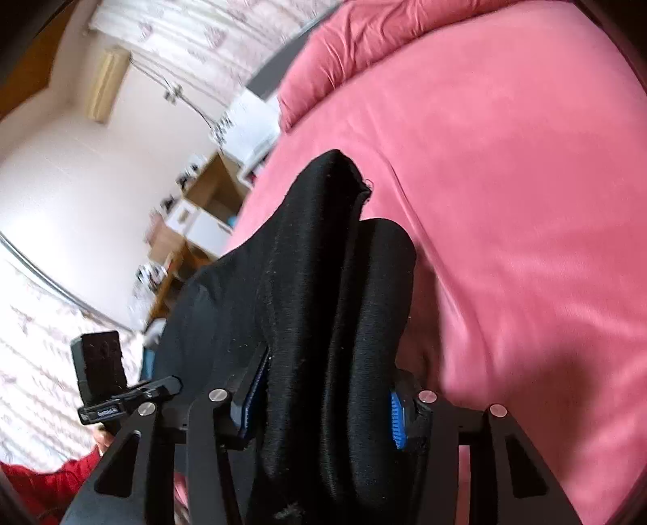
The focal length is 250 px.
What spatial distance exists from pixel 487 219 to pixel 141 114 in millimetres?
2511

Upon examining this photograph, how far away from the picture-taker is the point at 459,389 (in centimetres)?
11.2

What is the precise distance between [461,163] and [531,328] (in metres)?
0.15

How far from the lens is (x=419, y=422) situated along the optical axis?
0.07 meters

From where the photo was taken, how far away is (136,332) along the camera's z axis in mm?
1103

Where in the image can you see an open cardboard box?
[212,190]

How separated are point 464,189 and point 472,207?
2.1 cm

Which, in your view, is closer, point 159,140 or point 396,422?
point 396,422

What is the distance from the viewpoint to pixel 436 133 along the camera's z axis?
212 millimetres

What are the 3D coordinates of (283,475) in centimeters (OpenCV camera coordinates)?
(-1.2, 6.3, 6.2)

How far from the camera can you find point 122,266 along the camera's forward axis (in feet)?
4.51

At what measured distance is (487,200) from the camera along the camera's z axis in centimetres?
14.2

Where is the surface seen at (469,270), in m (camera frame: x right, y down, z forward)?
(0.093, -0.007, 0.138)

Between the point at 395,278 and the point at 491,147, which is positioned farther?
the point at 491,147

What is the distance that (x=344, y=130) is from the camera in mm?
407

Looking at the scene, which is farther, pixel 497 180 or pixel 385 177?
pixel 385 177

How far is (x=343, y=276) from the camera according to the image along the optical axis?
0.11m

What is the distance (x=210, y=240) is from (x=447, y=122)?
1.57 m
